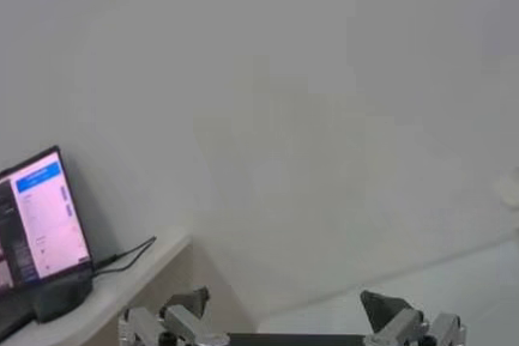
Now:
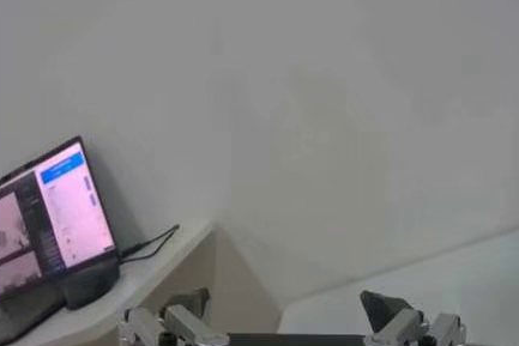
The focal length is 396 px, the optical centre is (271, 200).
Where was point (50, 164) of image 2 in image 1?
[26, 173]
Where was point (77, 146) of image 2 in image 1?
[54, 156]
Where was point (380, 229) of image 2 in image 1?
[353, 245]
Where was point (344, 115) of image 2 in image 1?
[320, 134]
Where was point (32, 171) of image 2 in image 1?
[8, 180]
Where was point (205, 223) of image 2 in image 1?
[182, 236]
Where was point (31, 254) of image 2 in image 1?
[3, 264]
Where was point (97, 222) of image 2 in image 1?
[73, 232]
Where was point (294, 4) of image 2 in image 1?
[274, 25]
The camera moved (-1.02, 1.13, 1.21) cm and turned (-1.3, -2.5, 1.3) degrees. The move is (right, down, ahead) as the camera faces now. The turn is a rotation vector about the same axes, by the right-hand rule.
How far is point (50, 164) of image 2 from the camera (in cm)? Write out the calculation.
Match in image 1: (26, 173)
Lens distortion: small
Without the rotation = (26, 173) rotated by (1.3, 2.5, -1.3) degrees = (48, 170)
Parallax in y = 170 - 164 = 6 px, too small to triangulate
Depth by eye ≈ 77.5 cm
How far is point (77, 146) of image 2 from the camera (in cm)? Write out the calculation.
Match in image 1: (54, 156)
Lens distortion: small
Without the rotation = (54, 156) rotated by (1.3, 2.5, -1.3) degrees = (74, 153)
Parallax in y = 153 - 146 = 7 px, too small to triangulate
Depth by eye ≈ 74.7 cm
